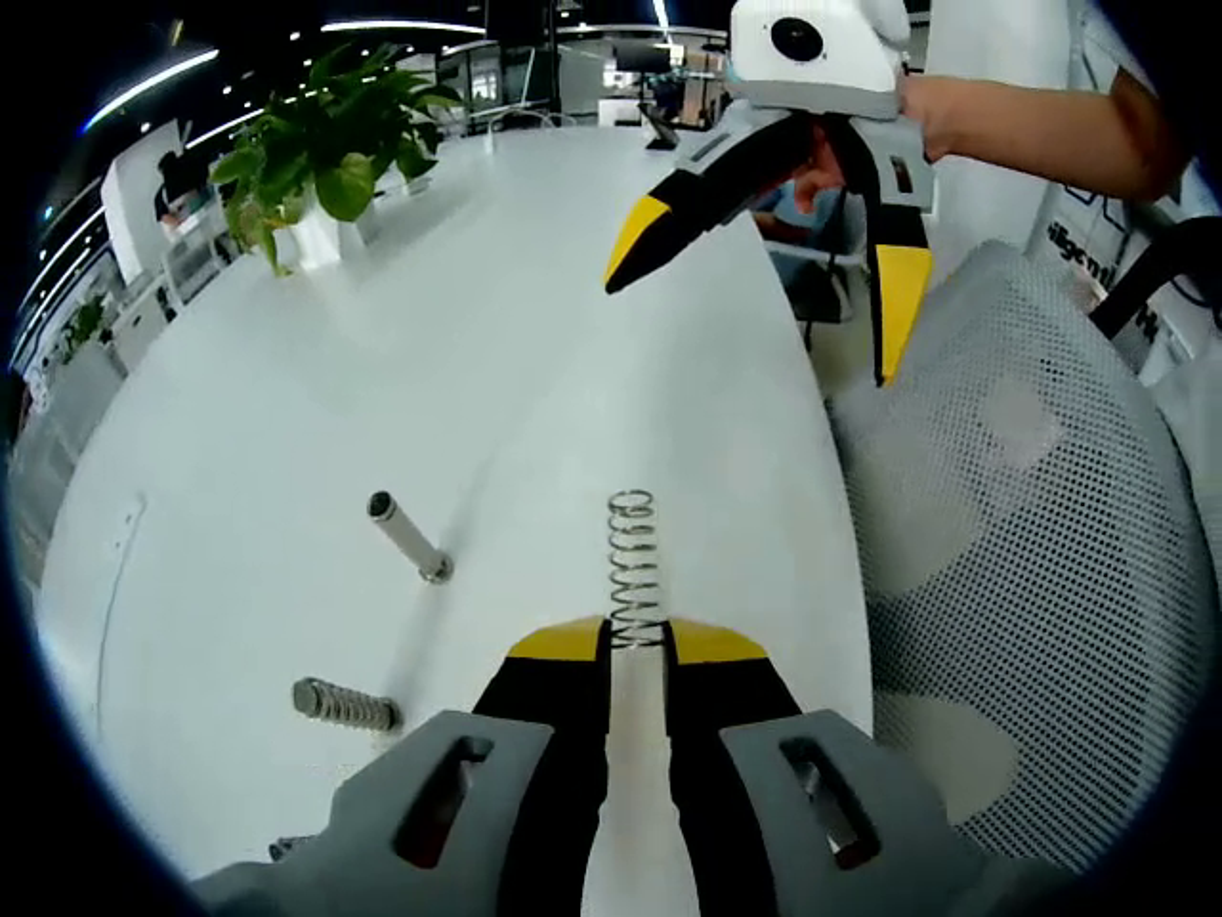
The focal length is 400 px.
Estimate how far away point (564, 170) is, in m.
0.633
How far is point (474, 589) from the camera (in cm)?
16.5
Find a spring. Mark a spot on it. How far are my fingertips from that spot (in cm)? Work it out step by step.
Where the fingertips would meet: pixel (637, 638), depth ≈ 11.6 cm
Spring: pixel (638, 616), depth ≈ 16.1 cm
Forward = object depth - fingertip depth = 16.1 - 11.6 = 4.5 cm
Right of the fingertips ≈ 0.2 cm
Down from the fingertips ≈ 1.2 cm
Total distance = sqrt(forward^2 + right^2 + down^2) = sqrt(4.5^2 + 0.2^2 + 1.2^2) = 4.7 cm
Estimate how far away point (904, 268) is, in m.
0.107
